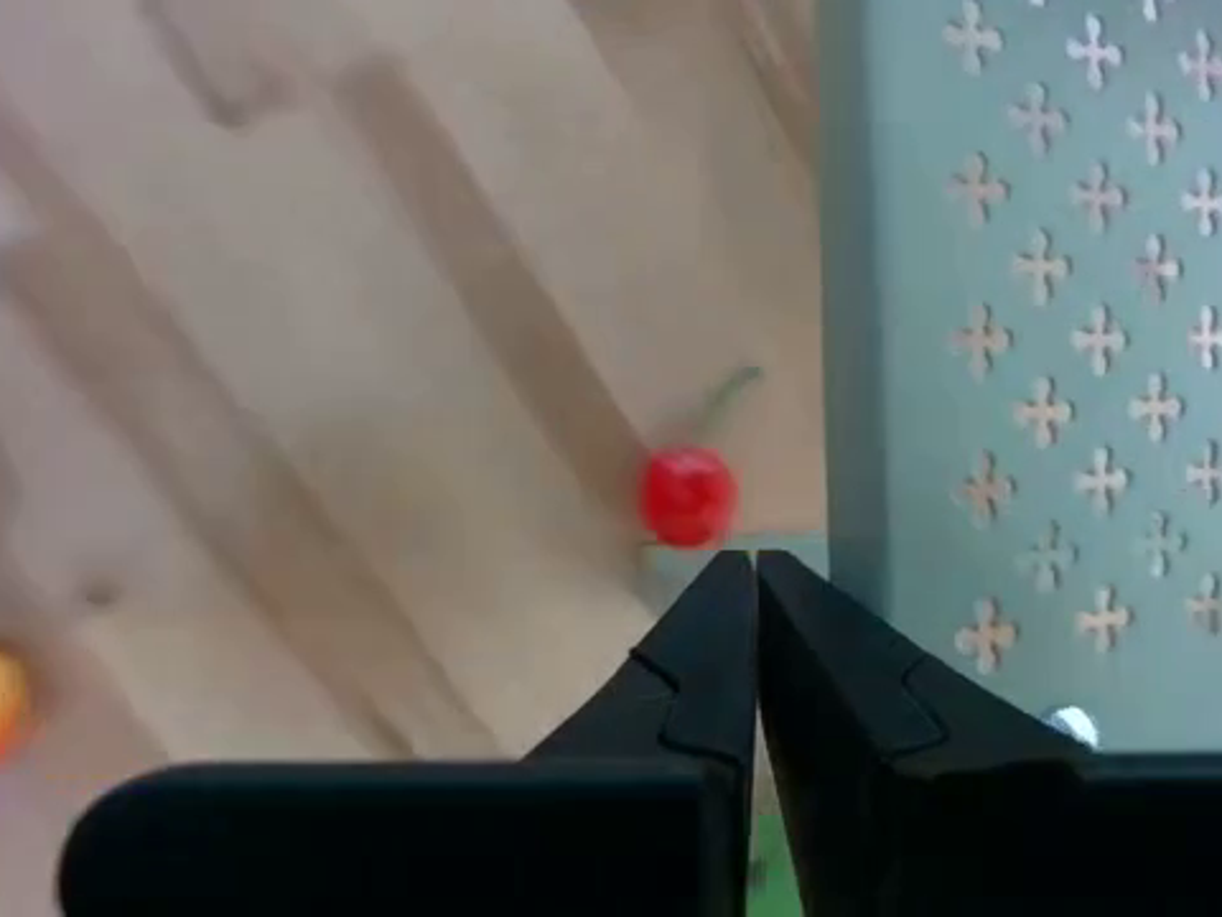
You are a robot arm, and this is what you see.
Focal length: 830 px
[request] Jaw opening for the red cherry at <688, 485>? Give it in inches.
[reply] Around 1.0 inches
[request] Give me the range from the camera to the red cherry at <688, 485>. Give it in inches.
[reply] Around 8.1 inches
